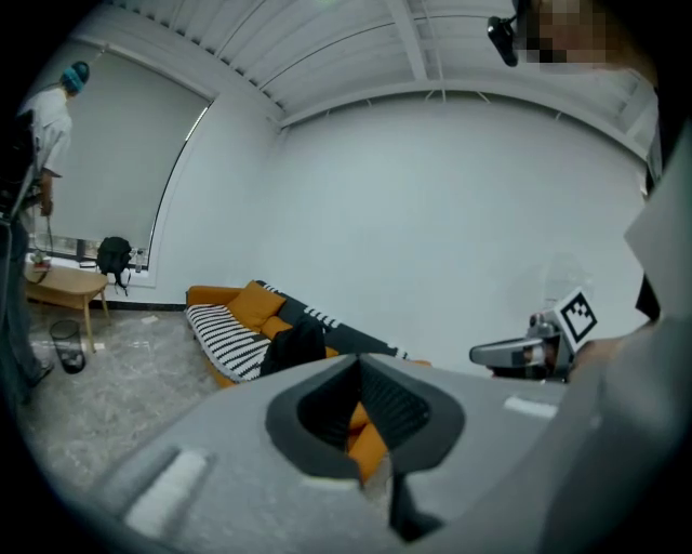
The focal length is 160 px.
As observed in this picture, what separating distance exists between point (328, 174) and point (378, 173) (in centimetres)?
47.8

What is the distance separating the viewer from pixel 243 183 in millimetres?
1582

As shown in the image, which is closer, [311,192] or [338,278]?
[338,278]

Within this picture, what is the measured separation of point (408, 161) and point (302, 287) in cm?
124.5

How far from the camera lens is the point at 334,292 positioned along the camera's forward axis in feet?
3.697

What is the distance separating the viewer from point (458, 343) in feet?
2.489

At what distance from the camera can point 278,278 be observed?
1.391 metres

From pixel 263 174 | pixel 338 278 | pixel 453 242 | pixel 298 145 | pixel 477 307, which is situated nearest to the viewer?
pixel 477 307

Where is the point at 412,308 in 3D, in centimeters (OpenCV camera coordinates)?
(34.6, 19.5, 89.6)

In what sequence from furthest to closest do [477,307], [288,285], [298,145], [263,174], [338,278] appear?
[263,174] → [298,145] → [288,285] → [338,278] → [477,307]

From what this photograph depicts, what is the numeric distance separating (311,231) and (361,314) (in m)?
0.772

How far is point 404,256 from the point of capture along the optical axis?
0.952m

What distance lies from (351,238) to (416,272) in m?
0.493

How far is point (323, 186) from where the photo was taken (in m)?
1.306

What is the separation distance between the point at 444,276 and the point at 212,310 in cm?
165.8

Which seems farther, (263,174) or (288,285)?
(263,174)

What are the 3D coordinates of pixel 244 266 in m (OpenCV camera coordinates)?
(-1.198, -0.092, 1.635)

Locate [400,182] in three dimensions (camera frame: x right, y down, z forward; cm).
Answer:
(33.5, -64.3, 102.1)

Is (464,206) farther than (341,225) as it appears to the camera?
No

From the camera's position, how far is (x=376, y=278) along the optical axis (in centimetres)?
101.1

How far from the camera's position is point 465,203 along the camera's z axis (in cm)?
82.8

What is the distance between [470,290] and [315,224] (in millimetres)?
1186

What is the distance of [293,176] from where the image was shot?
1494 mm
